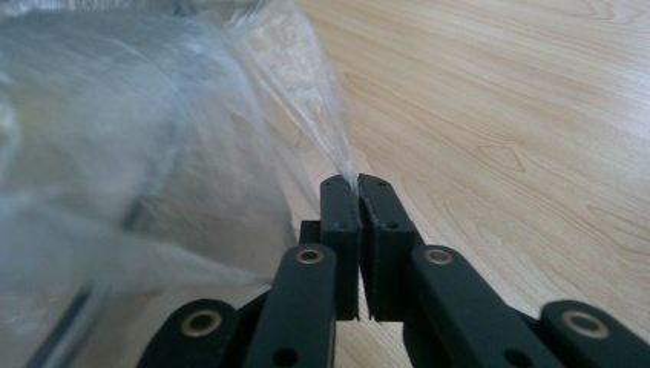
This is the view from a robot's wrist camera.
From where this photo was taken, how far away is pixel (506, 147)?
21.8cm
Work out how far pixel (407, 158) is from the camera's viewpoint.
22.7cm
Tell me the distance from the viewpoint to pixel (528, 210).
19.3cm
